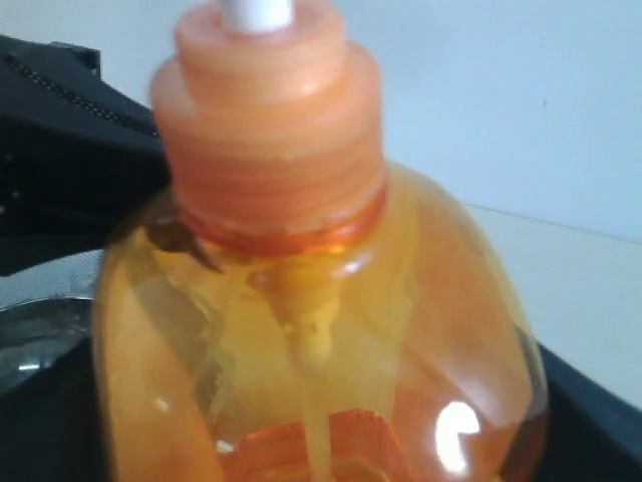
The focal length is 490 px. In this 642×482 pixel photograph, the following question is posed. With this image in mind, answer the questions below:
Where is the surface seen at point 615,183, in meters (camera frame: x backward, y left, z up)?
(-0.369, -0.218, 0.025)

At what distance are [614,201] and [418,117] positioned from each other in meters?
0.160

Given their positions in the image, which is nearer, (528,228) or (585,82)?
(585,82)

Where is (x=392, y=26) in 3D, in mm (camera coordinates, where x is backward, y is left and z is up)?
(-364, -54, 139)

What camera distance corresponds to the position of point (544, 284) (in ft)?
1.178

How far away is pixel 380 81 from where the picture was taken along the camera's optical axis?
395mm

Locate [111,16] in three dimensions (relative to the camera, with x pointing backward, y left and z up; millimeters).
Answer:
(-474, 197, 190)

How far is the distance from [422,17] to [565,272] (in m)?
0.212

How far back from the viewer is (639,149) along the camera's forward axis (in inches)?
13.58

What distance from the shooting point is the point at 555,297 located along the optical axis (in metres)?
0.349

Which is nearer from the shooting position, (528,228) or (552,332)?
(552,332)

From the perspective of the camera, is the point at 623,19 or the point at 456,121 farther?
the point at 456,121

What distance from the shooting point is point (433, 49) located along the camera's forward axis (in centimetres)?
36.2

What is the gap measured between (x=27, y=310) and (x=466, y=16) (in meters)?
0.334

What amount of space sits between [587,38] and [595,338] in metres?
0.191

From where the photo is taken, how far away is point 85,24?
0.496 m

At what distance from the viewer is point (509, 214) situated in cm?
42.3

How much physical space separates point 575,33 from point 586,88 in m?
0.040

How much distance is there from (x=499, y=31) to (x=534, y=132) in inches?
3.16

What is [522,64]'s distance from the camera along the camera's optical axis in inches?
13.49

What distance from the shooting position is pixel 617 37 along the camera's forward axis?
307 millimetres
